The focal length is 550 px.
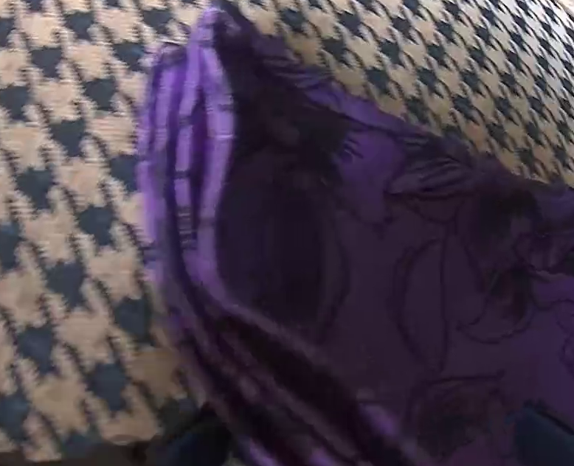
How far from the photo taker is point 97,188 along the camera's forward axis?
0.19 m

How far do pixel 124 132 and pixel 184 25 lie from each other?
0.200 ft

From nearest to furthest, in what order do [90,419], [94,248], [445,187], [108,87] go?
[90,419], [94,248], [108,87], [445,187]

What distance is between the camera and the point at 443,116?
0.925ft

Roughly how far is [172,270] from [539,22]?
1.142 ft

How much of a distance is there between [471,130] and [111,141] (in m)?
0.19

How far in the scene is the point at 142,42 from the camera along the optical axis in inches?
8.49

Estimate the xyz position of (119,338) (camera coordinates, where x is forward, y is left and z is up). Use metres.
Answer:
(0.174, 0.056, -0.034)

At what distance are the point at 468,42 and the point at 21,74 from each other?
255 mm

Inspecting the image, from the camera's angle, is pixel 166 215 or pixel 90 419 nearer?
pixel 90 419

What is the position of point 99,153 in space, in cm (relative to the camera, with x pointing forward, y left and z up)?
(19.3, 7.0, 3.0)

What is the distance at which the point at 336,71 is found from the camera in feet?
0.84

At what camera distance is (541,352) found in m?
0.24

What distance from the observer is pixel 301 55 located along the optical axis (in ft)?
0.82

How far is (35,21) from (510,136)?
0.853 feet

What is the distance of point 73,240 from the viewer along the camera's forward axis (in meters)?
0.18

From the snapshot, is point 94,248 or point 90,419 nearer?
point 90,419

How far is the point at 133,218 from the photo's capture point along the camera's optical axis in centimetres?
19.0

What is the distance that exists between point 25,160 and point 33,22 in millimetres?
63

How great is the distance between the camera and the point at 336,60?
0.851 ft

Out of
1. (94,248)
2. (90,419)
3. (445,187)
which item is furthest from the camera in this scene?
(445,187)

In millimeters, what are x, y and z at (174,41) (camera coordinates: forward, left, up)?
(223, 50, 82)

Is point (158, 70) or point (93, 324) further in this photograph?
point (158, 70)
